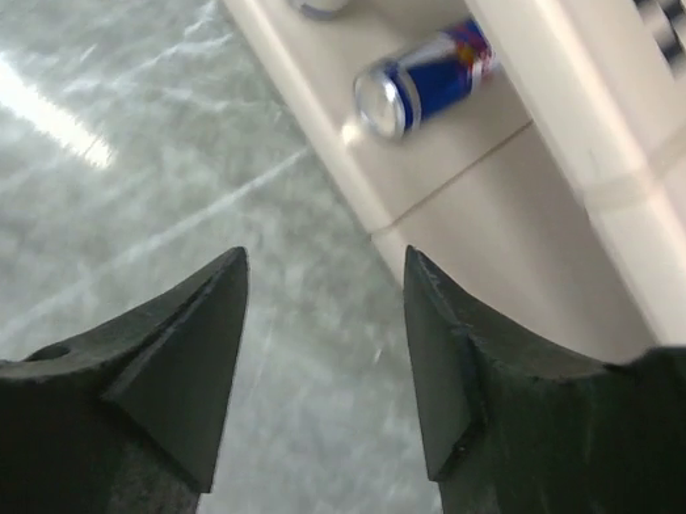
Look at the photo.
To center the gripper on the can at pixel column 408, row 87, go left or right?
Right.

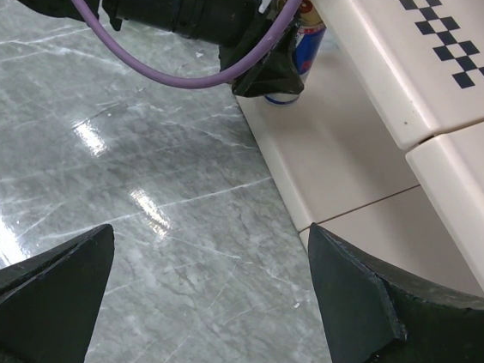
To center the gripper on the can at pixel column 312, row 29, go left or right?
Right.

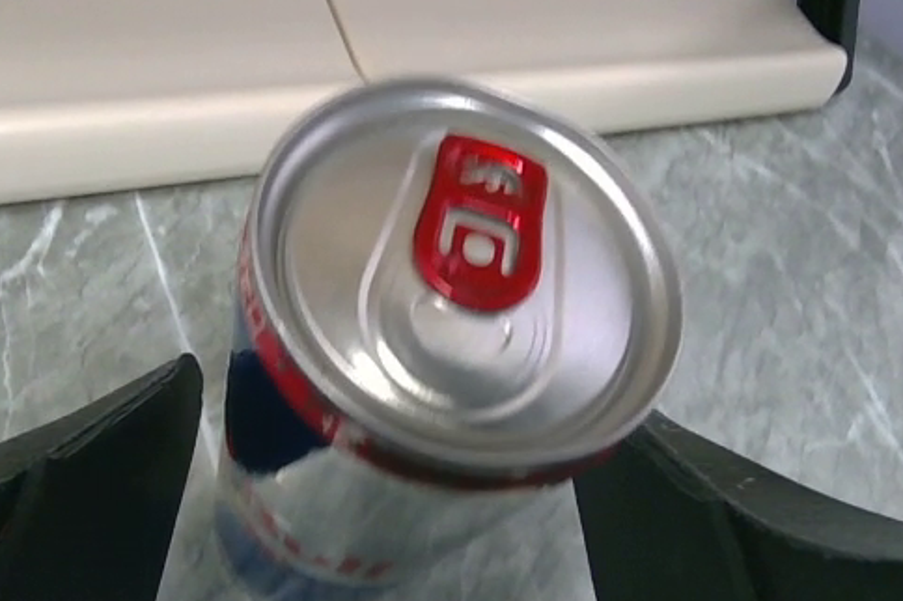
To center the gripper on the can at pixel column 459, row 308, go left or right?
Right.

